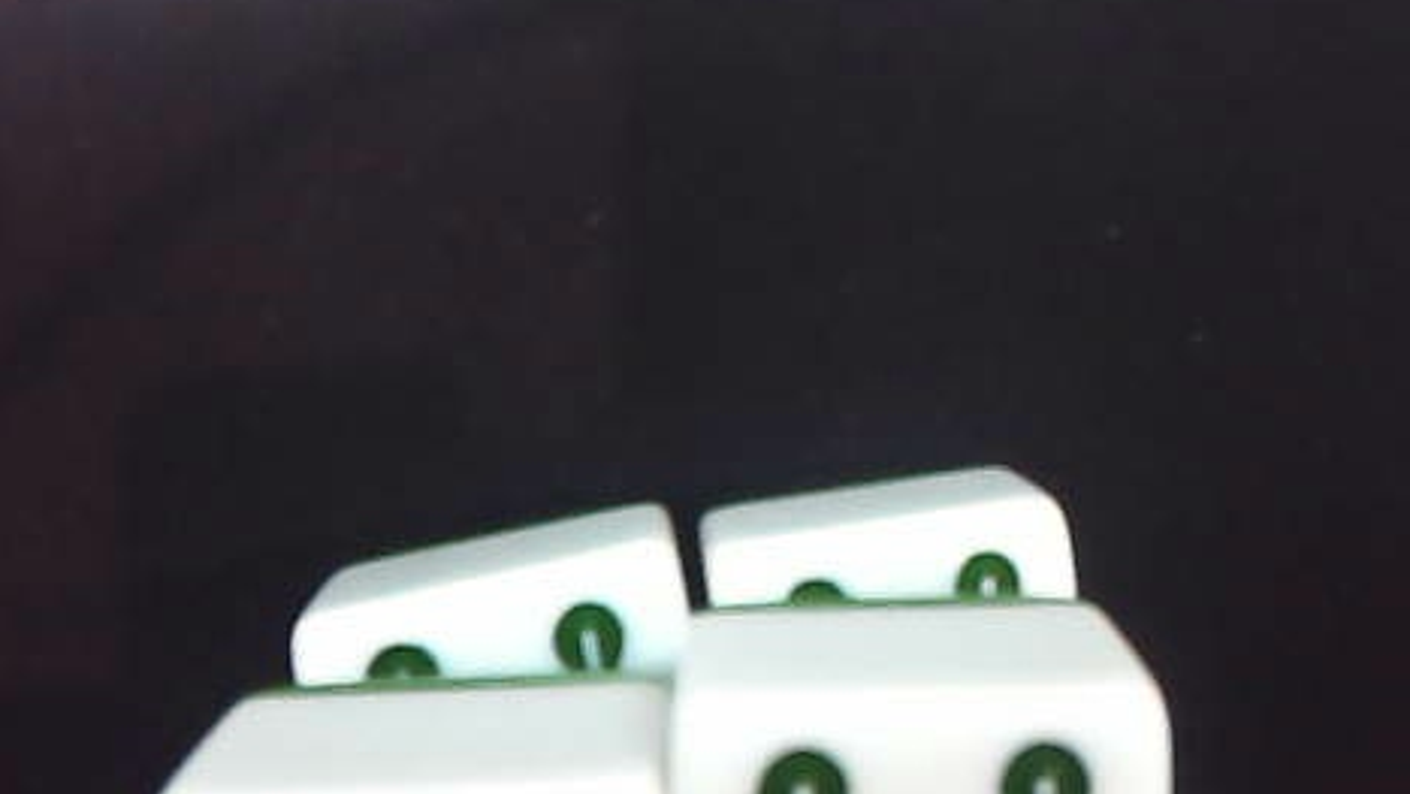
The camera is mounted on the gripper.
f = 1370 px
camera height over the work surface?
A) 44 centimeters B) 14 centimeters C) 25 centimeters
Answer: B
